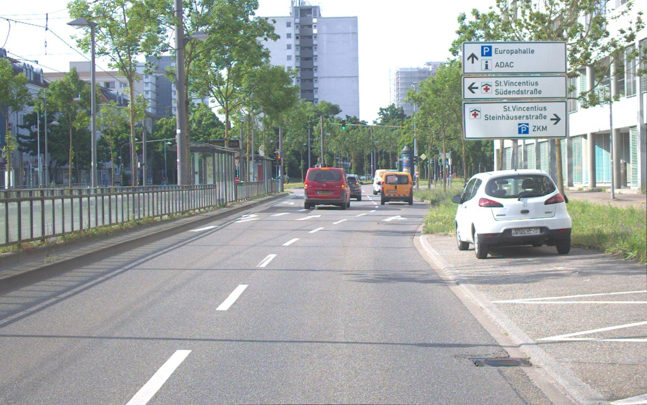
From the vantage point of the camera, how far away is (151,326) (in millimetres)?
11639

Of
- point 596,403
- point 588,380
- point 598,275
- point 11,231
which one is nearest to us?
point 596,403

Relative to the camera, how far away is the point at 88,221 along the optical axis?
74.1 feet

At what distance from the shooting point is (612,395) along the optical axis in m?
8.16

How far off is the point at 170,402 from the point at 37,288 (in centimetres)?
777

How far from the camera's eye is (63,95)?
69.8m

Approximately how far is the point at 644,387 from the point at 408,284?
26.2ft

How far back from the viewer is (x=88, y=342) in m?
10.5

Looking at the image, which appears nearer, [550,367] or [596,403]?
[596,403]

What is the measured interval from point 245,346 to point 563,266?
336 inches

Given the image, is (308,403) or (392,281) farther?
(392,281)

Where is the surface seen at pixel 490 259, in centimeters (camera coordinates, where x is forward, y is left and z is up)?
(2013, -295, -105)

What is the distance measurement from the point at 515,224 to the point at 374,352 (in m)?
10.1

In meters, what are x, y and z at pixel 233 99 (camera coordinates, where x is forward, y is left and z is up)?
(68.97, 5.24, 5.88)

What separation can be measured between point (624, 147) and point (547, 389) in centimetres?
4727

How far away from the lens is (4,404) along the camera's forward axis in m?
7.75

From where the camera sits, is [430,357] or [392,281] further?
[392,281]

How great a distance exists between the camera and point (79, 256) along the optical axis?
18.9 meters

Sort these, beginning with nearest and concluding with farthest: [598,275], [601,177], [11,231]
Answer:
[598,275]
[11,231]
[601,177]

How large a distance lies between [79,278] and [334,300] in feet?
14.0

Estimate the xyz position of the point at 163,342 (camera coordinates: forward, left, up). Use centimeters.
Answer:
(1061, 145, -131)

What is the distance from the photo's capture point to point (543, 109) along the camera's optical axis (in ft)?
98.7

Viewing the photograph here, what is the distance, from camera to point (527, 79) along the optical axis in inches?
1184
